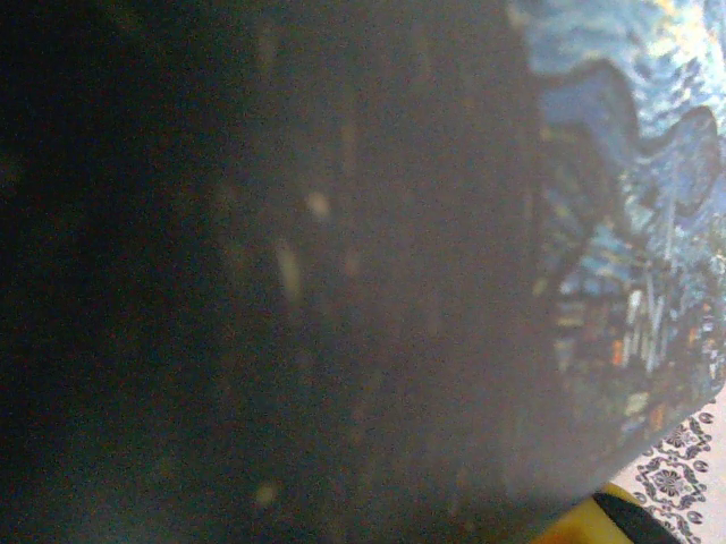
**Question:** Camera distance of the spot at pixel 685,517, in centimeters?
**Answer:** 52.4

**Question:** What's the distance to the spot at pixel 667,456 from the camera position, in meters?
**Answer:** 0.558

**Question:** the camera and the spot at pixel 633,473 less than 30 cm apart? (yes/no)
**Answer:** no

